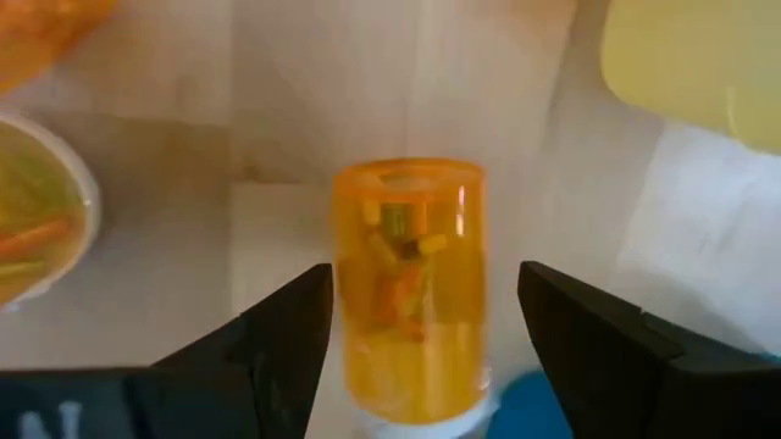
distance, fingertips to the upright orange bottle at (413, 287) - 0.6 centimetres
